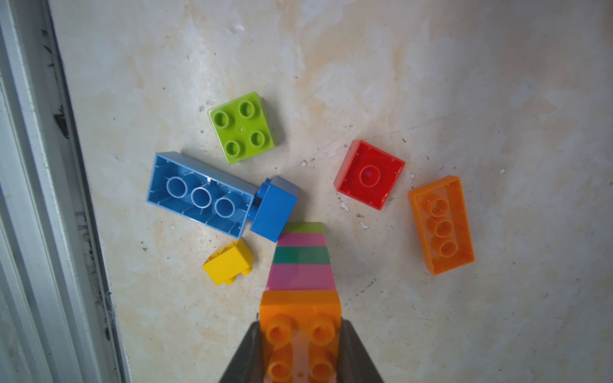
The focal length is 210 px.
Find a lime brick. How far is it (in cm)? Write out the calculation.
Position in the image: (239, 123)
Edge pixels: (217, 138), (265, 119)
Apparent size = √((265 − 217)² + (138 − 119)²) = 52 px
Actual size ≈ 3.2 cm
Distance = focal length × actual size ÷ apparent size = 210 × 3.2 ÷ 52 = 12.9 cm
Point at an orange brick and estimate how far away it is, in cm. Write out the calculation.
Position in the image: (437, 200)
Edge pixels: (432, 182), (455, 268)
Apparent size = √((455 − 432)² + (268 − 182)²) = 89 px
Actual size ≈ 6.6 cm
Distance = focal length × actual size ÷ apparent size = 210 × 6.6 ÷ 89 = 15.6 cm
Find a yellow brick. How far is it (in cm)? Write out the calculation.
Position in the image: (230, 262)
Edge pixels: (209, 276), (250, 251)
Apparent size = √((250 − 209)² + (276 − 251)²) = 48 px
Actual size ≈ 3.5 cm
Distance = focal length × actual size ÷ apparent size = 210 × 3.5 ÷ 48 = 15.3 cm
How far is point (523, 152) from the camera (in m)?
0.15
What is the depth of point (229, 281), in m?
0.17
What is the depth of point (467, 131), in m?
0.15
